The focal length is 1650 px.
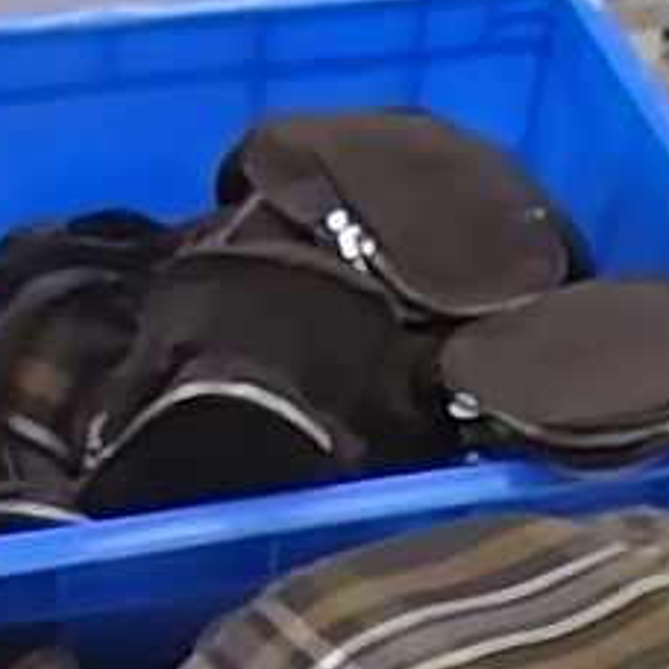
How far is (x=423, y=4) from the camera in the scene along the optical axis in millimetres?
889

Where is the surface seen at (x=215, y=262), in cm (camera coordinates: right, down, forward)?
(-5.0, -3.0, 69.2)

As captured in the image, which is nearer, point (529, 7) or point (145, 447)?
point (145, 447)

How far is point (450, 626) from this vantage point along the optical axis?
46.5cm

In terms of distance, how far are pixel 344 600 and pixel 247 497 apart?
130mm

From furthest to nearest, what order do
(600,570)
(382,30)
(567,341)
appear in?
(382,30)
(567,341)
(600,570)

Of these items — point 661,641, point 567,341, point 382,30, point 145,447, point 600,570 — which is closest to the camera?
point 661,641

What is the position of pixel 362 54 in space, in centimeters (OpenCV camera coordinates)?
(1.5, -15.0, 89.2)

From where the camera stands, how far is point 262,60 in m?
0.883

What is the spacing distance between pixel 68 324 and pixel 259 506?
0.503ft

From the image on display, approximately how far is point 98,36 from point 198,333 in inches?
8.73

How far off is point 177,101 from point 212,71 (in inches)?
1.12

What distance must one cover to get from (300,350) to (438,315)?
0.063 meters

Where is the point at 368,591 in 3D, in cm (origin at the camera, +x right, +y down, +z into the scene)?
(1.0, 7.6, 48.8)

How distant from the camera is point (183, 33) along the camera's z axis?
0.846m

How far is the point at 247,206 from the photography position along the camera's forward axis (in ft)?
2.388

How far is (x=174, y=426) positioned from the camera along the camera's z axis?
0.607 metres

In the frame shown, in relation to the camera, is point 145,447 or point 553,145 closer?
point 145,447

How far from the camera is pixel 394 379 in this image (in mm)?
676

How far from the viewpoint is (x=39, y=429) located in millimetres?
695

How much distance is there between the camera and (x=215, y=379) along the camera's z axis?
1.968ft

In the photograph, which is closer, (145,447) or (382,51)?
(145,447)

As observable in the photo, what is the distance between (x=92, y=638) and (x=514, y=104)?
451 mm
